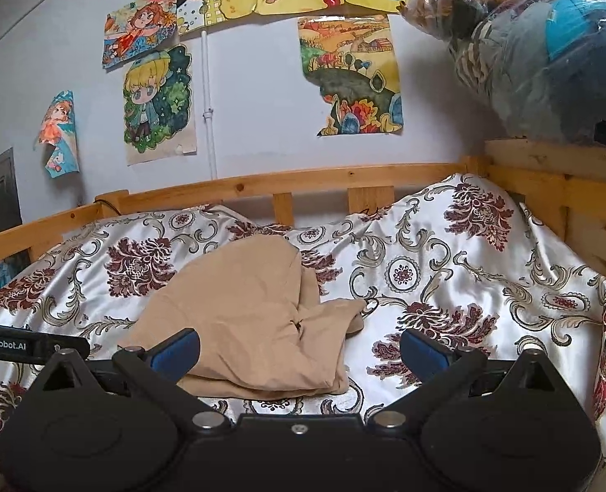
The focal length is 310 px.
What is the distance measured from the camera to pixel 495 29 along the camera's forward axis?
38.4 cm

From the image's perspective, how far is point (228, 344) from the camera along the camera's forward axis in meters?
0.30

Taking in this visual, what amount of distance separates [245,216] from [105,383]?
0.77 m

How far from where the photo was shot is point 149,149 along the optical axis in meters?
0.84

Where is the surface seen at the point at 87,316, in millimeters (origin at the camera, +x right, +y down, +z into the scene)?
(-375, 120, 432)

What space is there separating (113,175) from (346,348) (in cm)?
92.1

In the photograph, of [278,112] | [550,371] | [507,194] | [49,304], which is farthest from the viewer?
[278,112]

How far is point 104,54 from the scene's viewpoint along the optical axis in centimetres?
75.7

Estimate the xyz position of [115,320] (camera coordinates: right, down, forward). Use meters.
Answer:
(-0.327, 0.127, 0.456)

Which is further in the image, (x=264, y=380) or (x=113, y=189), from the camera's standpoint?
(x=113, y=189)

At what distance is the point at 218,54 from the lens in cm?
75.2

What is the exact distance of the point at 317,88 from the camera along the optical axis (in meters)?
0.76

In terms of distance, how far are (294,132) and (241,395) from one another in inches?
27.21

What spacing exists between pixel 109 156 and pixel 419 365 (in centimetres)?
107.5

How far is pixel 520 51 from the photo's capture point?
0.34m

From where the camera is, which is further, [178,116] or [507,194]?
[178,116]

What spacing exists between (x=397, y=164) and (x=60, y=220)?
2.927 feet

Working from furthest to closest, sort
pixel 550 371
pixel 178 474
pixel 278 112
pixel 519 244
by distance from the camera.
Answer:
pixel 278 112, pixel 519 244, pixel 550 371, pixel 178 474

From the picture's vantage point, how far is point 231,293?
39.9cm

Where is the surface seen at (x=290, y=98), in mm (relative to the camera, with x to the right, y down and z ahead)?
(-34, -404, 776)

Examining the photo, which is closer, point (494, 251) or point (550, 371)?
point (550, 371)

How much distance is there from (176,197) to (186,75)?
37.7 centimetres

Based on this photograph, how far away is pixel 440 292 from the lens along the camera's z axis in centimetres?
43.0
